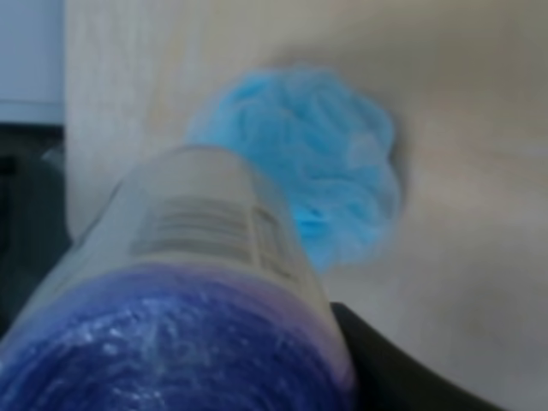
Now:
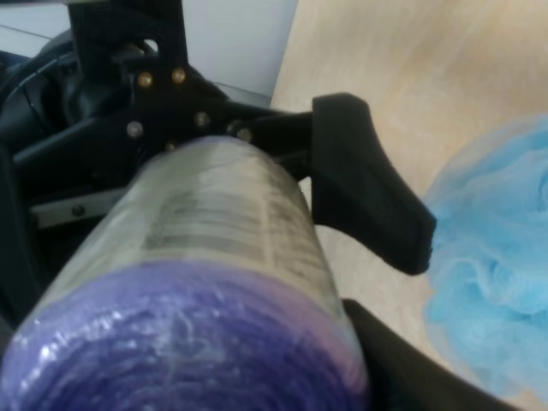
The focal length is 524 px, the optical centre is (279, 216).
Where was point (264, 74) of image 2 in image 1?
[57, 87]
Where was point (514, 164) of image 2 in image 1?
[225, 115]
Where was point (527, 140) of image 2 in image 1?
[232, 96]
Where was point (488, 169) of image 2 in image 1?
[211, 123]
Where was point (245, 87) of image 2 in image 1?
[42, 103]
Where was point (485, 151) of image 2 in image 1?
[209, 110]
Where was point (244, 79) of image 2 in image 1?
[39, 95]
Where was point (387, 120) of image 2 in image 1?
[167, 106]
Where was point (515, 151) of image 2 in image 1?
[225, 106]
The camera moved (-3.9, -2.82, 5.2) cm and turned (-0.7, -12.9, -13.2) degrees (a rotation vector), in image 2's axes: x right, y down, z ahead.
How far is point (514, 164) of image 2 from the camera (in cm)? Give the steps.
Match in image 1: (225, 115)
Lens distortion: small
Without the rotation = (225, 115) rotated by (0.7, 12.9, 13.2) degrees = (368, 112)
Shift in x = 368 − 514 = -146 px
Pixels from centre = 368 − 279 = 89 px
Depth = (focal length × move right − pixels from centre × move ahead) ÷ shift = (524 × (-3.9) − 89 × 5.2) ÷ (-146) = (-2043.6 − 462.8) ÷ (-146) = -2506.4 ÷ (-146) = 17.2 cm
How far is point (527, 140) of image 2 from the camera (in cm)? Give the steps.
Match in image 1: (232, 96)
Lens distortion: small
Without the rotation = (232, 96) rotated by (0.7, 12.9, 13.2) degrees = (380, 94)
Shift in x = 380 − 527 = -147 px
Pixels from centre = 380 − 279 = 101 px
Depth = (focal length × move right − pixels from centre × move ahead) ÷ shift = (524 × (-3.9) − 101 × 5.2) ÷ (-147) = (-2043.6 − 525.2) ÷ (-147) = -2568.8 ÷ (-147) = 17.5 cm
